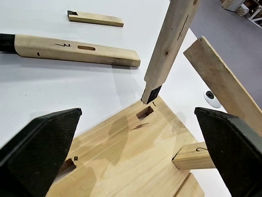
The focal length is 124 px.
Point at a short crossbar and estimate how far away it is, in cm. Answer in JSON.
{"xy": [95, 18], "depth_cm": 31.8}
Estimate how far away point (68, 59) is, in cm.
24.1
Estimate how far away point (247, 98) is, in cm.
13.3
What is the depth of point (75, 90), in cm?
22.1
